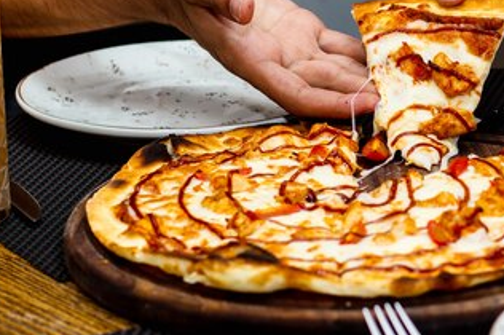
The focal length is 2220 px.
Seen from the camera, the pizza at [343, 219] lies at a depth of 112.5 centimeters.
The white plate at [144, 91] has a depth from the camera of 141.7 centimeters.
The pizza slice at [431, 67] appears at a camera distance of 130.3 centimeters.
